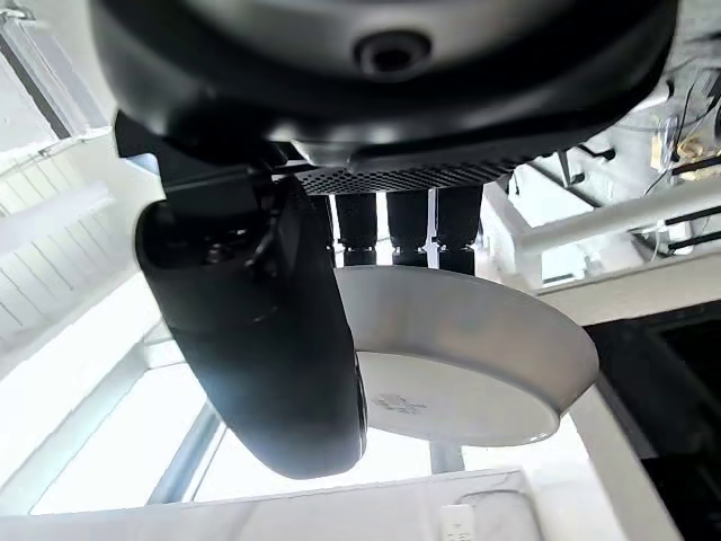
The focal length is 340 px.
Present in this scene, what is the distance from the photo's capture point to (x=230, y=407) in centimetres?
6.3

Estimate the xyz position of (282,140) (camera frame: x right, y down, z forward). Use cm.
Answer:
(-1.2, -2.1, 5.1)

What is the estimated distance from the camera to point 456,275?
0.364 ft

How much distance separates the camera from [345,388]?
70 mm

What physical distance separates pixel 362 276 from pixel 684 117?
1.50 metres

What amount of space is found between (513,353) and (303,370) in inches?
3.01

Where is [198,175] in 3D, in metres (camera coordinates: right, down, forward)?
(-0.024, -0.016, 0.050)

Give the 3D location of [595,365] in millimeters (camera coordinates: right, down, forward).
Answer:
(92, 33, 132)

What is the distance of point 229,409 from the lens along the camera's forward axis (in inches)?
2.49

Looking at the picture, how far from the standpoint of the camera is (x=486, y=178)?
0.272 feet

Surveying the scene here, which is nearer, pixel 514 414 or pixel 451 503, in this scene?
pixel 514 414

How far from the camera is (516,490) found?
0.78 meters

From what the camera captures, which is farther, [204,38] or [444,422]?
[444,422]

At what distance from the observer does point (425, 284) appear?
4.29 inches

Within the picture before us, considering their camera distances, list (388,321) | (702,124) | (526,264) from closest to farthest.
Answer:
(388,321)
(526,264)
(702,124)

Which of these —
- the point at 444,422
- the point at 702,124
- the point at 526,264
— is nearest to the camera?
the point at 444,422

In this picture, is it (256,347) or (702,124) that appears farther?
(702,124)

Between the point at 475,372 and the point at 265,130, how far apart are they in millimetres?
90

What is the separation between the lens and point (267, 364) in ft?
0.19

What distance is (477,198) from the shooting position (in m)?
0.12

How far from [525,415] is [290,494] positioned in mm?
1060

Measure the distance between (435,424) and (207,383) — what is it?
0.12 m

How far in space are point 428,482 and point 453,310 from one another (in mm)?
936
